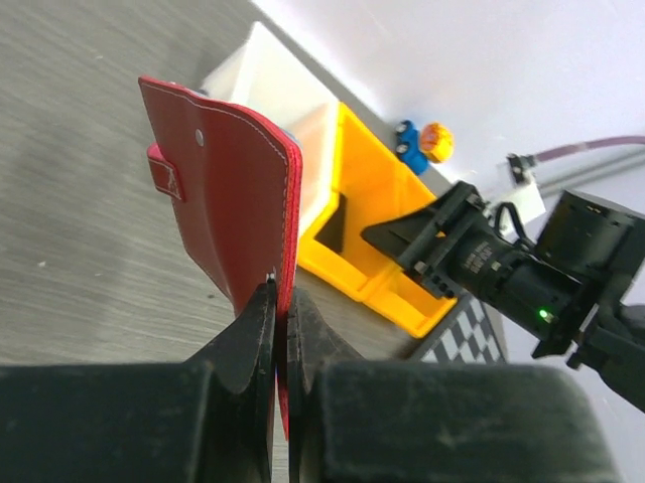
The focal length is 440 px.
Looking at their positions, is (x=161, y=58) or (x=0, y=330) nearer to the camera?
(x=0, y=330)

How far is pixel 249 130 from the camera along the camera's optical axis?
0.120m

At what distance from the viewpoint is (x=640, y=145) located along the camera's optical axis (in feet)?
2.773

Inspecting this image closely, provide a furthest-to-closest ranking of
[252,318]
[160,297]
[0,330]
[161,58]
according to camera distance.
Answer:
[161,58] > [160,297] > [0,330] > [252,318]

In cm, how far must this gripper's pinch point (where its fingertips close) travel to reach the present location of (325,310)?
33.0

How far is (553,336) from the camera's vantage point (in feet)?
1.150

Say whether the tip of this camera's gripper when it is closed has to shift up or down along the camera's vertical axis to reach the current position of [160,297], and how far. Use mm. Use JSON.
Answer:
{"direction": "down", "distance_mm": 25}

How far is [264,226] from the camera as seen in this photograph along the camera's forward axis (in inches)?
5.25

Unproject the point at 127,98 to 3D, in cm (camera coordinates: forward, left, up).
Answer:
(35.8, 16.7, 12.3)

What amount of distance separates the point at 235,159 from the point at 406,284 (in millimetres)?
480

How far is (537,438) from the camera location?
32 millimetres

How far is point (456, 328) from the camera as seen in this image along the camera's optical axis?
0.656m

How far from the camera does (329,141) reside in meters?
0.439

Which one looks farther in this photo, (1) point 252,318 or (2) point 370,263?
(2) point 370,263

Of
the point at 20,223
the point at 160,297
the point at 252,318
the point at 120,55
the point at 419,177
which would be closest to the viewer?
the point at 252,318

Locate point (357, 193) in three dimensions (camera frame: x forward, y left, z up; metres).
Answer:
(0.550, -0.042, 0.060)

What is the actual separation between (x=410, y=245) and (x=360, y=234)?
2.79 inches

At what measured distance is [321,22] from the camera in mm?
600

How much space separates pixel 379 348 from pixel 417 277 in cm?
13.5

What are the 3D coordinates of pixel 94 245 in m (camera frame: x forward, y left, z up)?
(0.298, 0.163, -0.003)

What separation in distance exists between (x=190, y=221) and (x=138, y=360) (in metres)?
0.154

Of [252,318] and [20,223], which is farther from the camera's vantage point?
[20,223]

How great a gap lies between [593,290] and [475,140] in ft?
1.760

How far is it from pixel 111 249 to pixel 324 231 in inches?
10.04

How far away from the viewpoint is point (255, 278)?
15.2 centimetres

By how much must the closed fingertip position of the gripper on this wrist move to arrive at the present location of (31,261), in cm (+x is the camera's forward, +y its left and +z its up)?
(11.4, 17.1, 0.6)

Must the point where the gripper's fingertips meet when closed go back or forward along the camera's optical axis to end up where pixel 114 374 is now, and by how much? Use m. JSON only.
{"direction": "back", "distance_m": 0.116}
